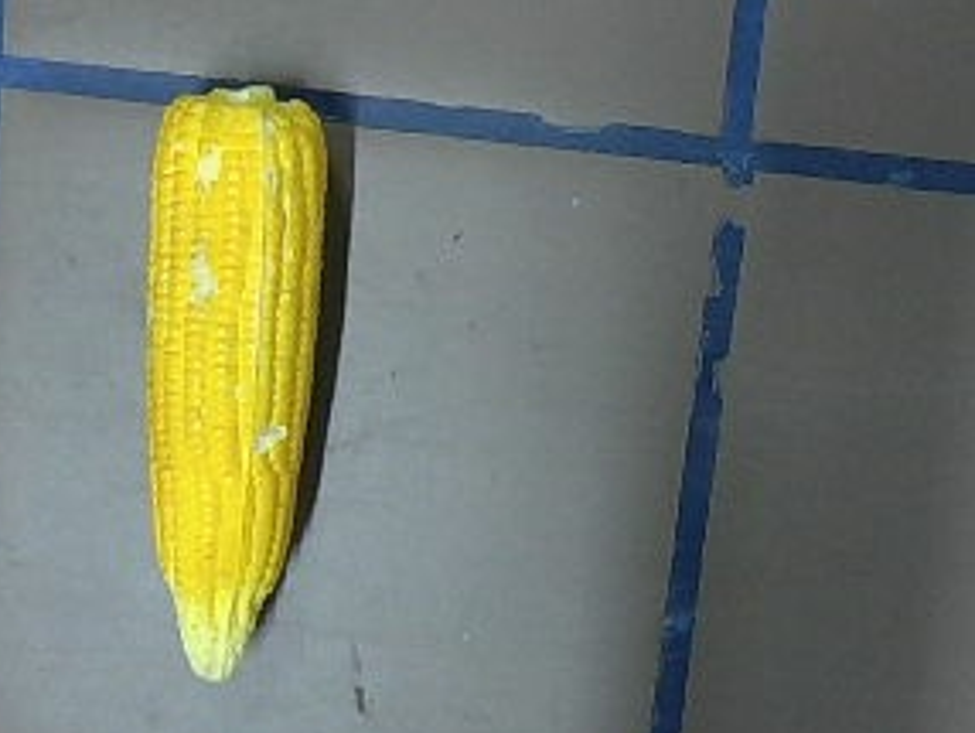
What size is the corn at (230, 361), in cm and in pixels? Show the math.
Actual size ≈ 18.8 cm
Edge pixels: (216, 680), (242, 91)
Size in pixels = √((242 − 216)² + (680 − 91)²) = 590 px
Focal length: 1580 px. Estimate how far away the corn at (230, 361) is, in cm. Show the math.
Distance = focal length × actual size / size in pixels = 1580 × 18.8 / 590 = 50.3 cm
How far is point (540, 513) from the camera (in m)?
0.52
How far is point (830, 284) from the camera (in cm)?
50.8
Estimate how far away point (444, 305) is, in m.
0.51
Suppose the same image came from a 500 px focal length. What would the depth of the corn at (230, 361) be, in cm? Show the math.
Distance = focal length × actual size / size in pixels = 500 × 18.8 / 590 = 15.9 cm
